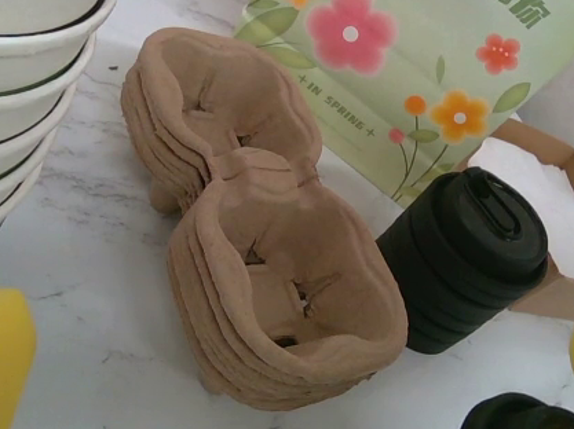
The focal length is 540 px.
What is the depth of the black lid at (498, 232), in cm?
31.9
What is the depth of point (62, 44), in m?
0.115
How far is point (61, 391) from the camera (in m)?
0.229
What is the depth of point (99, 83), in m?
0.367
